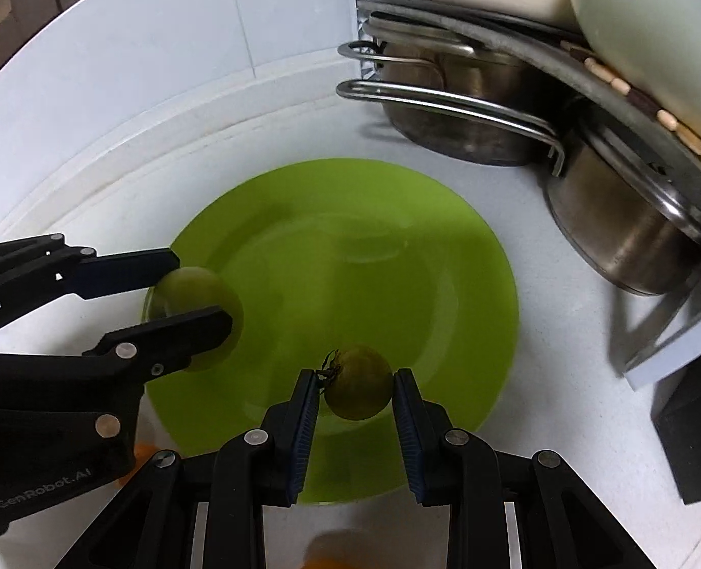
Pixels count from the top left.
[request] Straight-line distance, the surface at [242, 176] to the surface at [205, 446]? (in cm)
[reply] 22.4 centimeters
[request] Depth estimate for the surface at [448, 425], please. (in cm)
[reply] 8.2 centimeters
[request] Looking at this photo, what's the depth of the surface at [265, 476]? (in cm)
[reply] 6.5 centimeters
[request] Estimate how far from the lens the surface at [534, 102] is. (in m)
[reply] 0.178 meters
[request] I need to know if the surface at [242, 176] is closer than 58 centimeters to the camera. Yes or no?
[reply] yes
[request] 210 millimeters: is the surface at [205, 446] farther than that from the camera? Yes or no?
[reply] no
